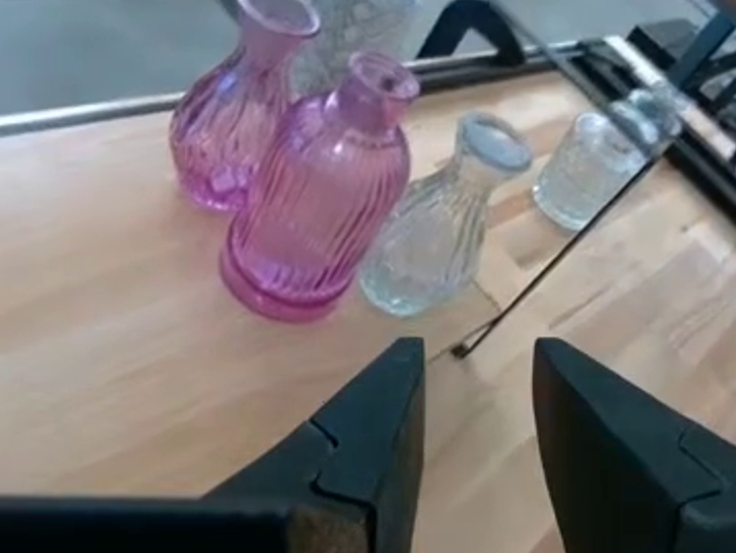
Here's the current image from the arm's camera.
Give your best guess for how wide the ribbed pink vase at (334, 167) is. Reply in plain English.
Close to 5.9 centimetres.

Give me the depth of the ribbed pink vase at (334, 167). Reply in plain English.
I'd estimate 27.8 centimetres.

